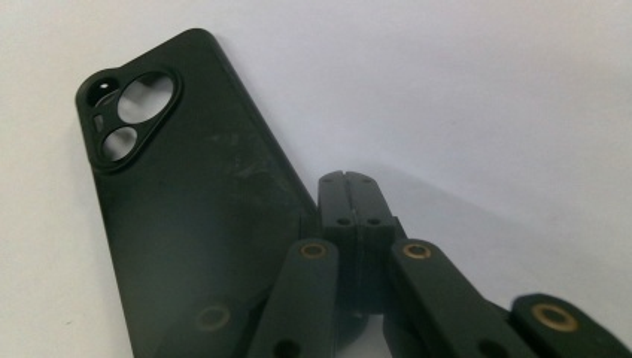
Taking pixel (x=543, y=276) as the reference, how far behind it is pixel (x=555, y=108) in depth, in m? about 0.022 meters
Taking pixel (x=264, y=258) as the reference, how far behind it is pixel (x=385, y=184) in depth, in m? about 0.030 meters
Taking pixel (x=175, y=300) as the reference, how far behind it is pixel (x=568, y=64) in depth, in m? about 0.034 meters
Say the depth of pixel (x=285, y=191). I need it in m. about 0.112 meters
